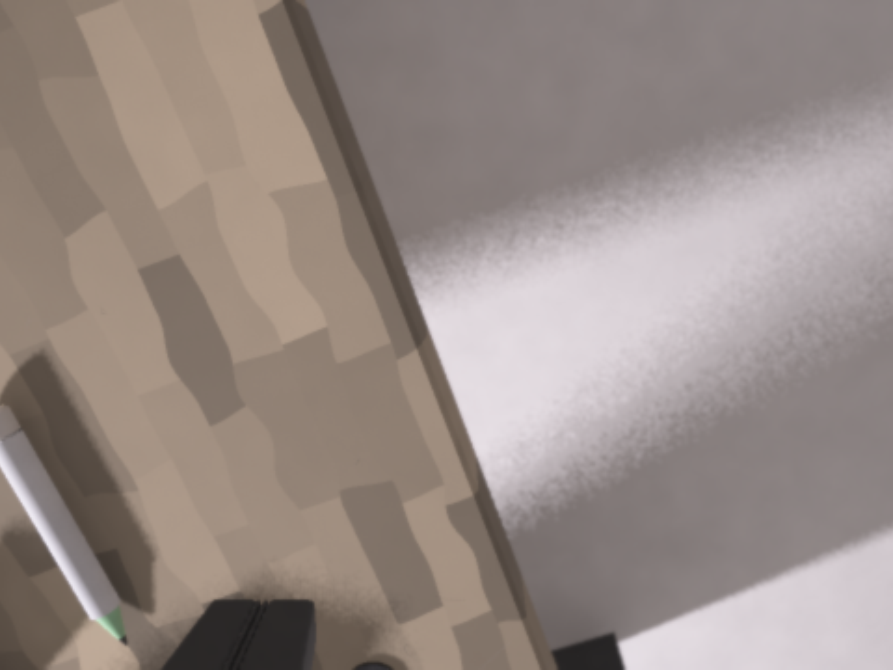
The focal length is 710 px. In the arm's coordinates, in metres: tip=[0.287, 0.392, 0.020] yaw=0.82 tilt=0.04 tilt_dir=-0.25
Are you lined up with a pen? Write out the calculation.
Pen: pixel (51, 518)
Spot straight below the gripper: (343, 421)
Gap right in the picture ≈ -0.094 m
Gap up in the picture ≈ -0.029 m
Picture right, in the arm's axes = (cos(yaw), sin(yaw)) = (cos(0.82), sin(0.82)) = (0.682, 0.731)
Picture up, in the arm's axes = (-sin(yaw), cos(yaw)) = (-0.731, 0.682)
Move = gap right * picture right + gap up * picture up = -0.094 * (0.682, 0.731) + (-0.029) * (-0.731, 0.682) = (-0.043, -0.088) m
Target = tip + move = (0.287, 0.392) + (-0.043, -0.088) = (0.244, 0.304) m
Distance to move = sqrt((-0.043)^2 + (-0.088)^2) = 0.098 m
Lined up (within 0.02 m)? 0.098 >= 0.02, so no
